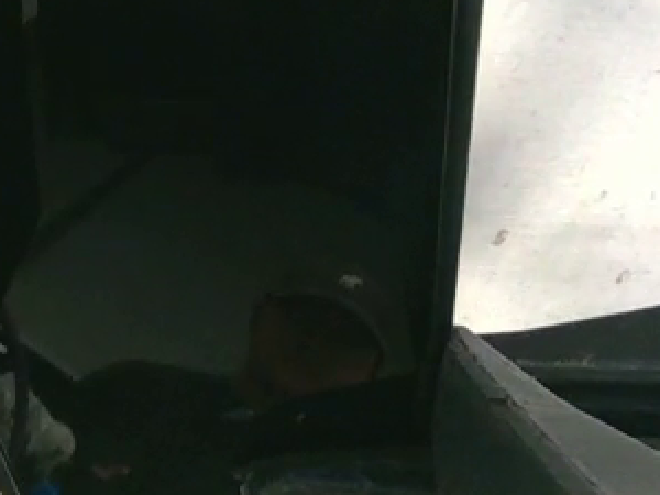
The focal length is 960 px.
Given the spot at pixel 51,375 and the spot at pixel 460,36, return the one closer to the camera. Tell me briefly.
That would be the spot at pixel 460,36.
Estimate the real-world distance between the spot at pixel 460,36 and the spot at pixel 51,375. Give it in cm. Tell me briefly.
~7.4 cm
Camera-to-spot at pixel 562,245 range? Give it in cm. Tell me briefly.
Depth: 30.4 cm.
How far away does the spot at pixel 520,449 sit from the point where this was shot? Give it in cm. Tell me briefly.
I'd say 10.2 cm.
How much extra depth does the spot at pixel 575,7 have over the spot at pixel 273,168? Give it in cm. Tell me briefly.
Just about 13.4 cm.
Give the depth of the spot at pixel 298,243 relative to the camera. Give it in cm. Tell me briefly.
It's 12.3 cm away.
how far away is the spot at pixel 562,245 from the spot at pixel 520,449
Give it in cm. Tell me briefly.
Approximately 20.9 cm.
